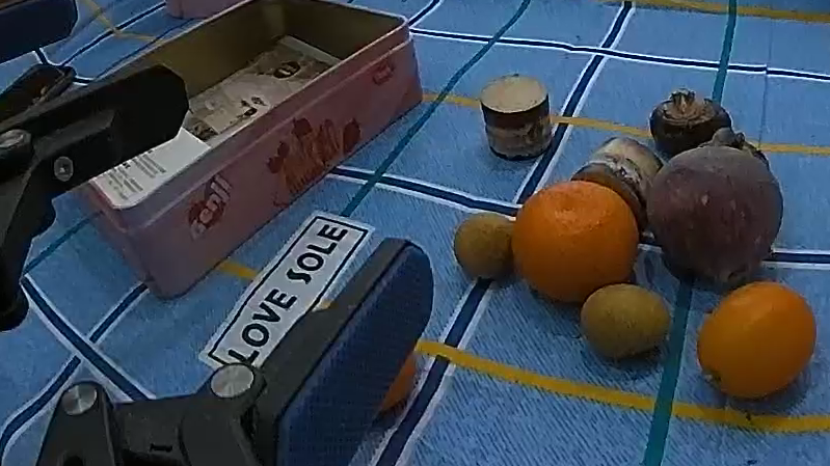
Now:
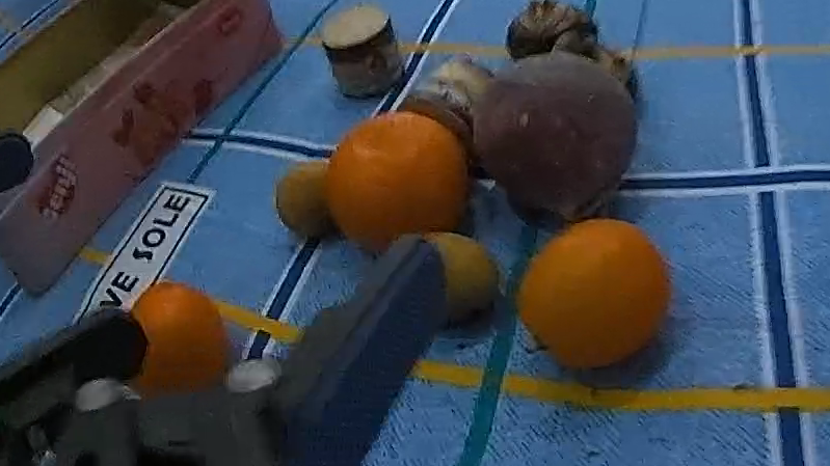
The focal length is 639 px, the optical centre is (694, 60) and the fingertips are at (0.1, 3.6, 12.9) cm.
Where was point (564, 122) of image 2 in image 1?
[737, 205]
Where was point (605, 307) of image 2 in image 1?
[771, 352]
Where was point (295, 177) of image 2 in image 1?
[476, 227]
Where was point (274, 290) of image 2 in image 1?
[450, 321]
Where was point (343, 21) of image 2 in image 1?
[505, 90]
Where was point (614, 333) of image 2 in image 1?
[774, 372]
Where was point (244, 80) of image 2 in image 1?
[387, 126]
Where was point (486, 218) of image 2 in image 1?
[645, 275]
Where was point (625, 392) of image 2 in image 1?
[774, 417]
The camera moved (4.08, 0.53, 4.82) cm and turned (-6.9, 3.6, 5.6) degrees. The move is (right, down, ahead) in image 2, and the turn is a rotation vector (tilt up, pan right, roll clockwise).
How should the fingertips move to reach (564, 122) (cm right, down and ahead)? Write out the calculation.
Same point in image 1: (737, 205)
Lens distortion: small
Corrected for the turn = (737, 205) rotated by (6.9, -3.6, -5.6) degrees = (706, 123)
Disparity in x = 706 − 564 = 142 px
Pixels from centre = 706 − 694 = 12 px
Depth = (focal length × move right − pixels from centre × move ahead) ÷ disparity = (639 × 4.08 − 12 × 4.82) ÷ 142 = (2607.12 − 57.84) ÷ 142 = 2549.28 ÷ 142 = 18.0 cm
Right of the camera = (x − centre x) × depth ÷ focal length = (564 − 694) × 18.0 ÷ 639 = -3.7 cm
Down from the camera = (y − centre y) × depth ÷ focal length = (122 − 60) × 18.0 ÷ 639 = 1.7 cm
Offset = (right, down, depth) − fingertips = (-3.7, 1.7, 18.0) − (0.1, 3.6, 12.9) = (-3.8, -1.9, 5.1) cm
Would the fingertips close on that exact spot? no
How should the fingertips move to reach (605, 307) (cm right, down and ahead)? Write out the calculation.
Same point in image 1: (771, 352)
Lens distortion: too large to triangulate
Depth by eye ≈ 14.0 cm
Right of the camera ≈ -2.1 cm
Down from the camera ≈ 5.8 cm
Offset = (right, down, depth) − fingertips = (-2.1, 5.8, 14.0) − (0.1, 3.6, 12.9) = (-2.2, 2.2, 1.1) cm
Would the fingertips close on that exact spot? no
